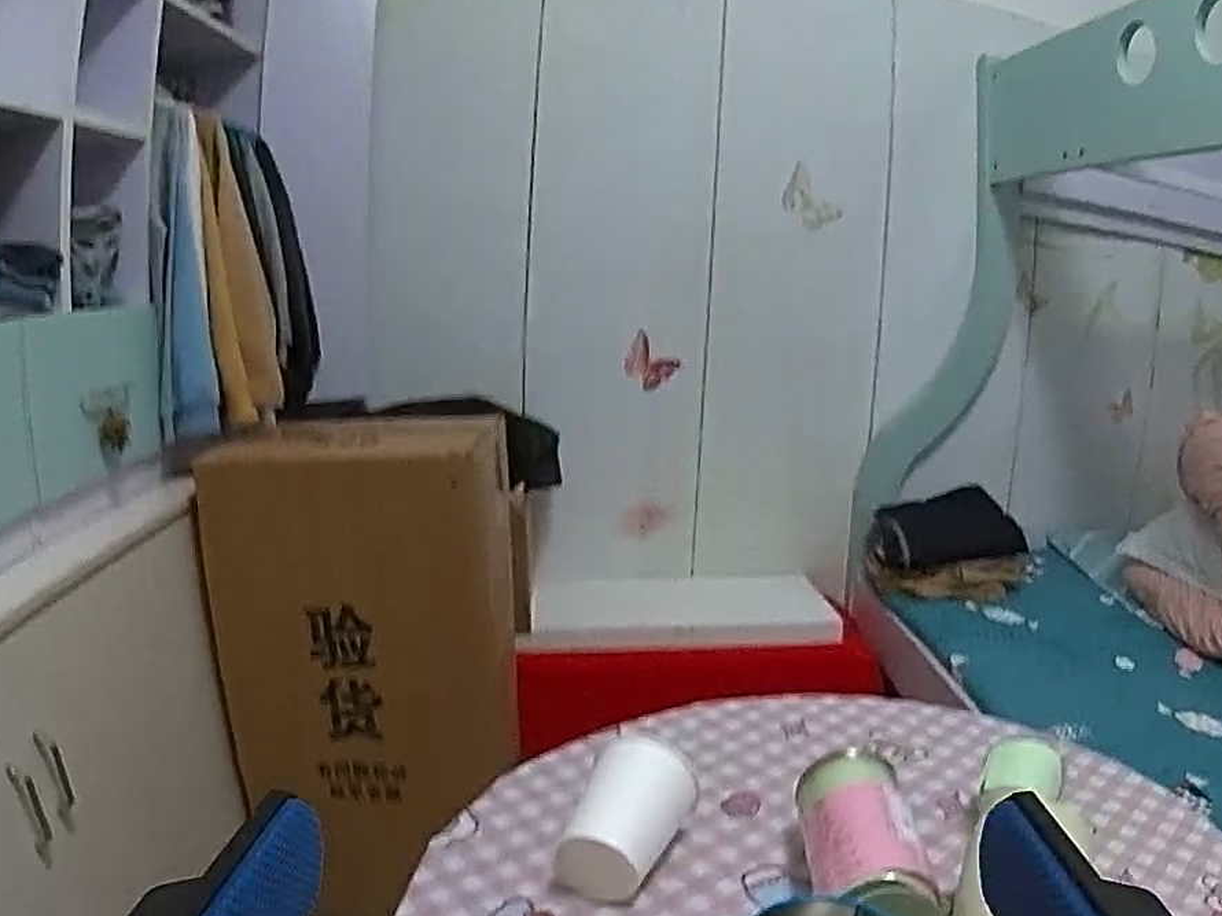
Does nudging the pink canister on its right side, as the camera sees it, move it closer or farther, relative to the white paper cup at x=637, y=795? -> closer
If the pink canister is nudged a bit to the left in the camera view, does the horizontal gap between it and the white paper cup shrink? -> yes
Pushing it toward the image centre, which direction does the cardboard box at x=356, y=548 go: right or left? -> right
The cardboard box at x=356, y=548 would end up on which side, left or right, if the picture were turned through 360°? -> left
